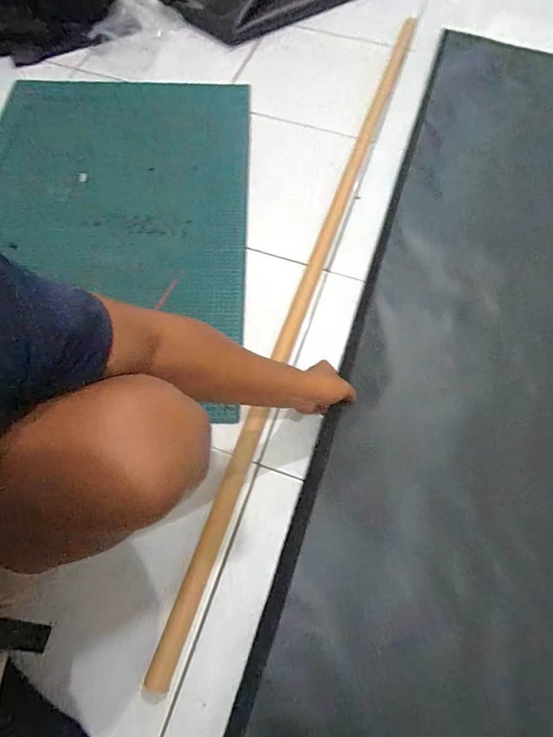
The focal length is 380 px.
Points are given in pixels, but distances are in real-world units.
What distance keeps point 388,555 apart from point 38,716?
1.597 feet

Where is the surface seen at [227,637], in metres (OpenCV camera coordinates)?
(-0.068, 0.370, 0.522)

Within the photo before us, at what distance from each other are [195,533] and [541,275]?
77.8 cm

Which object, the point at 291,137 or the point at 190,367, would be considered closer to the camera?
the point at 190,367

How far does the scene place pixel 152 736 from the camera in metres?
0.469

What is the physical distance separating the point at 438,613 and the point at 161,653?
0.377 metres

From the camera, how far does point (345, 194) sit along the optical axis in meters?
0.798

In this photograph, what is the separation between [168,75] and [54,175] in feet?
1.505

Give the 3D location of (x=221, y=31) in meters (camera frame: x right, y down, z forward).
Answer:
(-0.156, -0.962, 1.082)

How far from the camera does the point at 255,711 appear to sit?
1.554 ft

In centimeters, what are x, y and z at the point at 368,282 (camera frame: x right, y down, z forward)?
(18.1, -16.9, 74.2)

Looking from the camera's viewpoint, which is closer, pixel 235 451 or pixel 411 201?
pixel 235 451

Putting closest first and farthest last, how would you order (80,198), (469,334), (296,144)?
(469,334), (80,198), (296,144)

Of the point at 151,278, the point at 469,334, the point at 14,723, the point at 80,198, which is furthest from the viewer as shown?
the point at 80,198

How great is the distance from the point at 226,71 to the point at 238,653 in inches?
50.12

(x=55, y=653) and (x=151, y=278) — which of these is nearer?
(x=55, y=653)

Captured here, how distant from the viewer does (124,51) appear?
1012 millimetres

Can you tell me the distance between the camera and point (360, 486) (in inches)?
23.59

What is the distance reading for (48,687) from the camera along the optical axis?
1.522ft

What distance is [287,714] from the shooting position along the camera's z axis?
1.539 feet

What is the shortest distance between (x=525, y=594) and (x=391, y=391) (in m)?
0.333

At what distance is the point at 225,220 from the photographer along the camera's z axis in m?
0.802

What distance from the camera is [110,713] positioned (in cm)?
47.0
